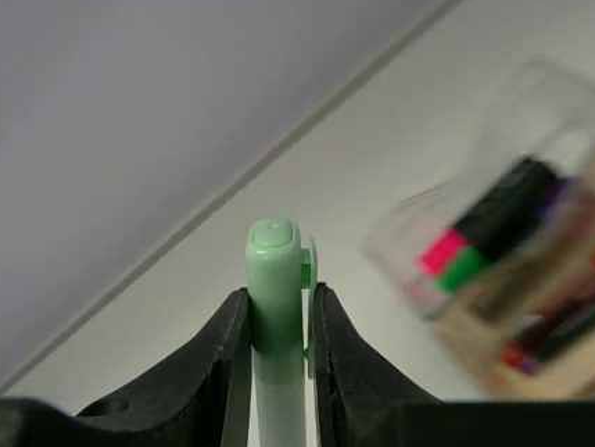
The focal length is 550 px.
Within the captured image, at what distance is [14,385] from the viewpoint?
0.806 meters

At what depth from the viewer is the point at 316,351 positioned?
0.101 metres

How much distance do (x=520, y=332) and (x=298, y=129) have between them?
334 mm

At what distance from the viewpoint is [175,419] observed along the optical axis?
0.216 feet

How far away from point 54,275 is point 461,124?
20.33 inches

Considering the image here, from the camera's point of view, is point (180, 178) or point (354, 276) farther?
point (180, 178)

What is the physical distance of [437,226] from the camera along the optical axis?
0.413 m

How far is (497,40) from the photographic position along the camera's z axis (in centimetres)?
45.2

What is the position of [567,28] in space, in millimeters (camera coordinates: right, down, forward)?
(204, -147, 409)

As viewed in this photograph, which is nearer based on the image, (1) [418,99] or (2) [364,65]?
(1) [418,99]

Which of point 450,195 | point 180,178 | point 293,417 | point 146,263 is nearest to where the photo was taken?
point 293,417

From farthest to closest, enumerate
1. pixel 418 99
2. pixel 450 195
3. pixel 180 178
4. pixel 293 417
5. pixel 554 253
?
pixel 180 178
pixel 418 99
pixel 450 195
pixel 554 253
pixel 293 417

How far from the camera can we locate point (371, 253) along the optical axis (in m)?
0.447

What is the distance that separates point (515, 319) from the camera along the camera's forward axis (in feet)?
1.091

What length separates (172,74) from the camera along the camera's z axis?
1.690ft

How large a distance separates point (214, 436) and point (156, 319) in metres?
0.571

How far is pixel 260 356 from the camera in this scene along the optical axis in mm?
150

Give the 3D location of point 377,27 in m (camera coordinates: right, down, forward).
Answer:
(0.076, -0.186, 0.520)

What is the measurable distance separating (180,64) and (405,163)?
22.6 cm

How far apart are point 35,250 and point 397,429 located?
0.687m

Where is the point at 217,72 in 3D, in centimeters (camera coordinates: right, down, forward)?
(-7.6, -14.2, 52.3)

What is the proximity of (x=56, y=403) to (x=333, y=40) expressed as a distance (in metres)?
0.556
